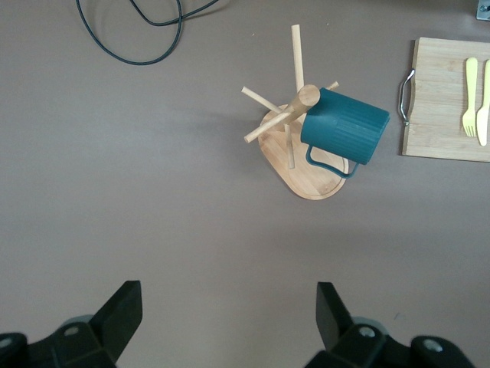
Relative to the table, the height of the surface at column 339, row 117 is 10.2 in.
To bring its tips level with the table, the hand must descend 18.6 in.
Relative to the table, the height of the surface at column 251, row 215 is 0.0 in.
